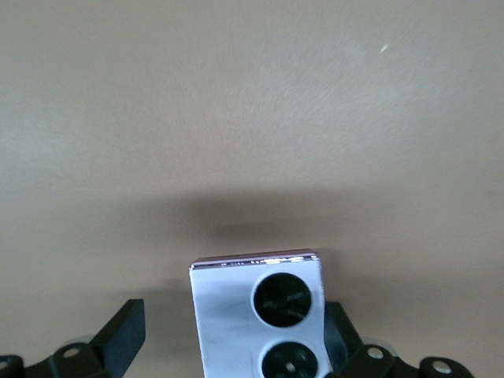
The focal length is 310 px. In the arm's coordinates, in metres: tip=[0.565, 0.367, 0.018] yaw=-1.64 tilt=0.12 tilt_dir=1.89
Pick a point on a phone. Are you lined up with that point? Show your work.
Phone: pixel (260, 302)
Spot straight below the gripper: (235, 307)
Error right in the picture ≈ 0.014 m
Error up in the picture ≈ 0.006 m
Picture right, in the arm's axes = (cos(yaw), sin(yaw)) = (cos(-1.64), sin(-1.64)) = (-0.069, -0.998)
Picture up, in the arm's axes = (-sin(yaw), cos(yaw)) = (0.998, -0.069)
Move = error right × picture right + error up × picture up = 0.014 × (-0.069, -0.998) + 0.006 × (0.998, -0.069) = (0.005, -0.014) m
Goal = tip + move = (0.565, 0.367) + (0.005, -0.014) = (0.570, 0.353) m
Distance to move = √(0.005² + (-0.014)²) = 0.015 m
Lined up (within 0.02 m)? 0.015 < 0.02, so yes
